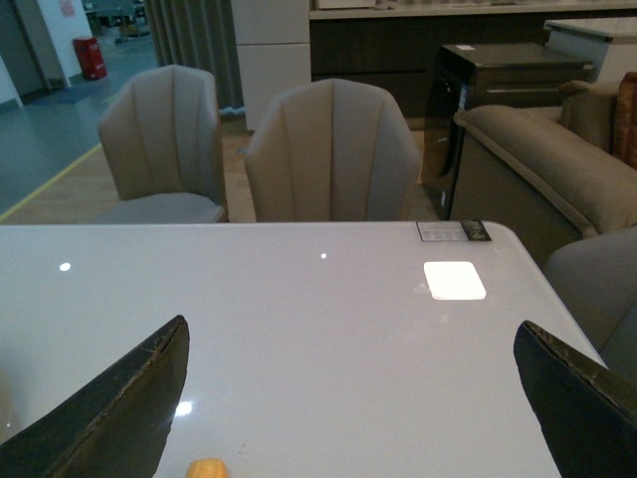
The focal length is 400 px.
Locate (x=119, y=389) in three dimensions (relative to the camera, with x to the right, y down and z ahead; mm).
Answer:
(-37, 27, 72)

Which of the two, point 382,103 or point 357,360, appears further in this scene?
point 382,103

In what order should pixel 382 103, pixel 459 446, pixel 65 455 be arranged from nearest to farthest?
pixel 65 455 < pixel 459 446 < pixel 382 103

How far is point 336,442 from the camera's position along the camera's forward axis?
0.437 meters

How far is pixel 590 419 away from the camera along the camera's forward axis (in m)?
0.075

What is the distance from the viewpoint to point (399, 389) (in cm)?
49.6

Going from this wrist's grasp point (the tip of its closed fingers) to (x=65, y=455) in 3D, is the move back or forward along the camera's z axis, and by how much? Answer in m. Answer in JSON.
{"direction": "back", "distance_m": 0.042}

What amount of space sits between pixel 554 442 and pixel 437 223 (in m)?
0.818

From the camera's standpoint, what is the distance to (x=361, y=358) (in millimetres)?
539

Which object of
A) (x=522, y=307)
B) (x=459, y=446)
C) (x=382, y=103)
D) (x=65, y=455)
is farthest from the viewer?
(x=382, y=103)

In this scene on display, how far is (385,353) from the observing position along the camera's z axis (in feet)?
1.796

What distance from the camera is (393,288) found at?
669mm

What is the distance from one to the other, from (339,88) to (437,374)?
751 millimetres

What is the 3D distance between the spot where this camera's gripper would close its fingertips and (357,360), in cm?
45.8

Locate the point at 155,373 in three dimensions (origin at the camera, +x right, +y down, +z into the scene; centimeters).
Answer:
(-3.4, 2.7, 8.1)

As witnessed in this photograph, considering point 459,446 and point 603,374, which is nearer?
point 603,374

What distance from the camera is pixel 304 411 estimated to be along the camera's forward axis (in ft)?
1.543

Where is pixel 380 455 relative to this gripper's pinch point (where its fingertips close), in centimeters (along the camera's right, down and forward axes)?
(5.9, 20.7, 32.5)

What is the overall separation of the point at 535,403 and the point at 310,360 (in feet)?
1.523

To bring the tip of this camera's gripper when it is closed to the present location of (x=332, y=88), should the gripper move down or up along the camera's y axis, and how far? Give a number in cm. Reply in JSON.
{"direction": "up", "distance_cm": 41.7}

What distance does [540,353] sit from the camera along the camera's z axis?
8.9 centimetres

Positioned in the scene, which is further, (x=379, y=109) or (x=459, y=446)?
(x=379, y=109)

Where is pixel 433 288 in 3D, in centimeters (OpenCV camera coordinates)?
(19.3, 7.5, 66.8)

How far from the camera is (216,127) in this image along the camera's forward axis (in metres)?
1.179

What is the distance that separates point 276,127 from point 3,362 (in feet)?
2.341

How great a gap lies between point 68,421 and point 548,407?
0.095 metres
